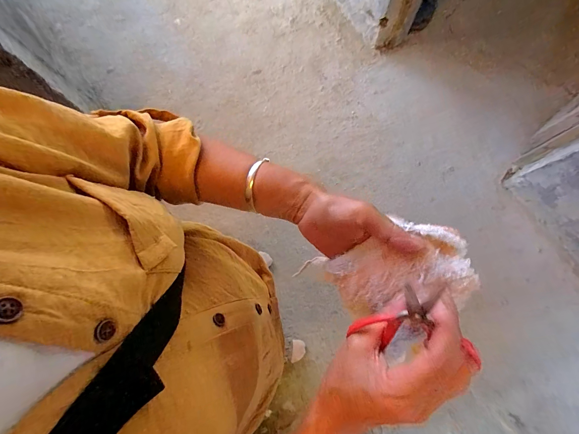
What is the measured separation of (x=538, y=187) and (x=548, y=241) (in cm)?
22.7

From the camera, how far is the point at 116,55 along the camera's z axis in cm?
139.2

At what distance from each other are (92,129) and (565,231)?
1.545 metres

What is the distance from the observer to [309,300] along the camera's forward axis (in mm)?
1185

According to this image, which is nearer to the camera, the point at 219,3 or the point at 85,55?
the point at 85,55

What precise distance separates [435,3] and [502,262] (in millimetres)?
1308

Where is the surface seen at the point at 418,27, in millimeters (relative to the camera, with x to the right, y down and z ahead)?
(676, -989, 1547)

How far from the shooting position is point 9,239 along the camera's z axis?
0.166 meters

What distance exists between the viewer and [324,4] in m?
1.484

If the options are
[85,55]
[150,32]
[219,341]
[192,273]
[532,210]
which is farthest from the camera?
[150,32]

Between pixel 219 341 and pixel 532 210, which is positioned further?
pixel 532 210

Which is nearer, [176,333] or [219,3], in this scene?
[176,333]

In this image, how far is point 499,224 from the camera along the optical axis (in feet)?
4.168

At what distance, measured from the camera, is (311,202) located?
11.18 inches

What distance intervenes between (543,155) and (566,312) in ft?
2.207

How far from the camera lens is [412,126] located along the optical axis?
137.4 centimetres

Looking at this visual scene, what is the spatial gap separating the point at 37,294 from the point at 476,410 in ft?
4.964

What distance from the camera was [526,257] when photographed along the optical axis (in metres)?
1.263

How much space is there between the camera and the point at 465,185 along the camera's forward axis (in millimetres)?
1318

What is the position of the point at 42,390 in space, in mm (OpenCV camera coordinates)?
(-123, 86, 147)

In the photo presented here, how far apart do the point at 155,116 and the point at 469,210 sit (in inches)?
53.59

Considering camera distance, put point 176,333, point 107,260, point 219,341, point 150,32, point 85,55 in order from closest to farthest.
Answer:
point 107,260 → point 176,333 → point 219,341 → point 85,55 → point 150,32

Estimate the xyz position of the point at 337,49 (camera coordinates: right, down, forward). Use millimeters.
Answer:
(235, -825, 1463)
